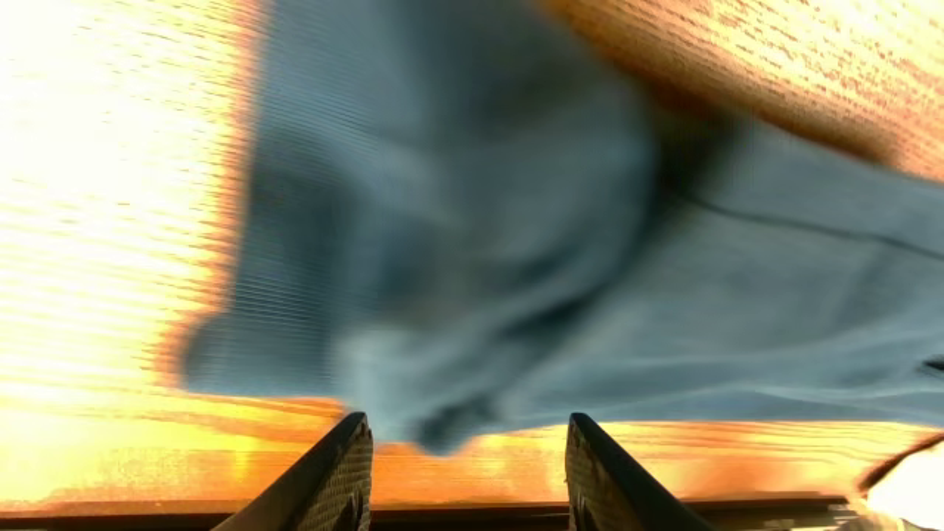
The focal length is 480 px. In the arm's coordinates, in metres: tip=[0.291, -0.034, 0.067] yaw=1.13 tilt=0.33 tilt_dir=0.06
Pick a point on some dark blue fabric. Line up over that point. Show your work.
Dark blue fabric: at (536, 252)
Where the gripper would land: (429, 200)
Gap right in the image ≈ 0.039 m
Gap up in the image ≈ -0.028 m
Image right, in the arm's axes = (cos(yaw), sin(yaw)) = (cos(1.13), sin(1.13)) = (0.427, 0.904)
Image up, in the arm's axes = (-sin(yaw), cos(yaw)) = (-0.904, 0.427)
Move = gap right × image right + gap up × image up = 0.039 × (0.427, 0.904) + (-0.028) × (-0.904, 0.427) = (0.042, 0.023) m
Target = tip + move = (0.291, -0.034) + (0.042, 0.023) = (0.333, -0.011) m
Length of the move = √(0.042² + 0.023²) = 0.048 m
Already lined up (within 0.02 m)? 0.048 ≥ 0.02, so no
